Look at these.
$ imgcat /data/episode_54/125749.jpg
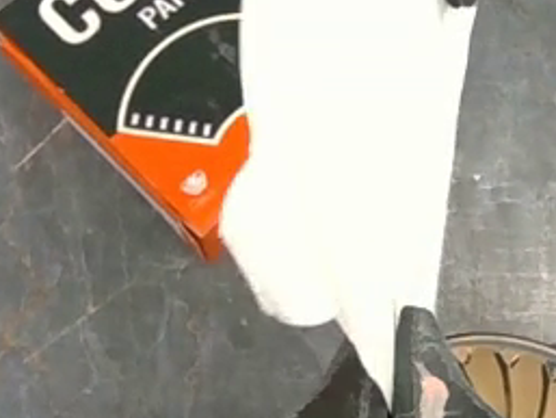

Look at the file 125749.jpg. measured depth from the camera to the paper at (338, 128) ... 11.3 cm
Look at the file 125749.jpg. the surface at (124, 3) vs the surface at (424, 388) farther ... the surface at (124, 3)
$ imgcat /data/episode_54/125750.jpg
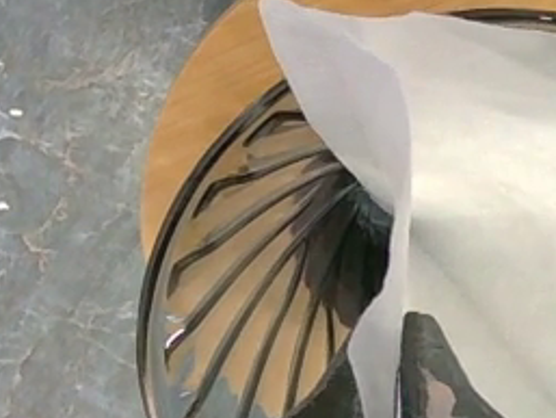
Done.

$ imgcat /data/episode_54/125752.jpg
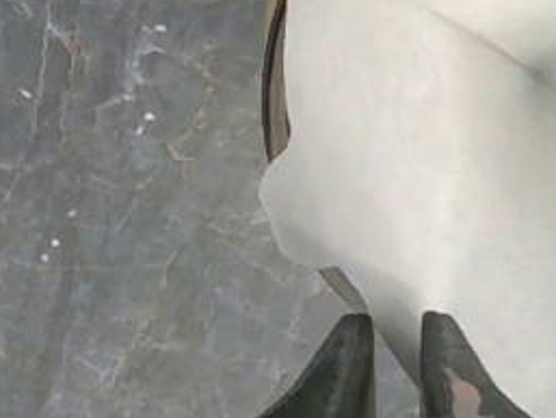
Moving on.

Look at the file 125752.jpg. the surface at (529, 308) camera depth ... 15.9 cm
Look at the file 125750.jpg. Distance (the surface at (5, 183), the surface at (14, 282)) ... 3.5 cm
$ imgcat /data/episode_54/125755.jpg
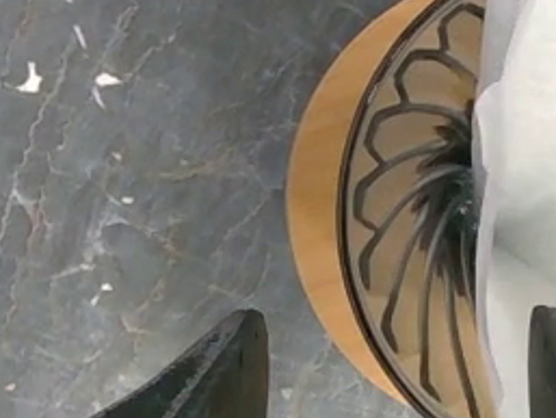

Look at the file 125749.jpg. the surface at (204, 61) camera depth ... 40.2 cm
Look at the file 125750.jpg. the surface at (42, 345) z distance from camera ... 33.0 cm
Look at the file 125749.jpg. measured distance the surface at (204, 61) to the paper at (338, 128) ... 29.7 cm
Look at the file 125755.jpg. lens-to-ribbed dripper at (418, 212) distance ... 18.0 cm
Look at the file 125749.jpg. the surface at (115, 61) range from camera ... 40.5 cm
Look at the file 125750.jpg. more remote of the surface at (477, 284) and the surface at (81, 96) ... the surface at (81, 96)
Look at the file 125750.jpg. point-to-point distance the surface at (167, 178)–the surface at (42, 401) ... 17.0 cm
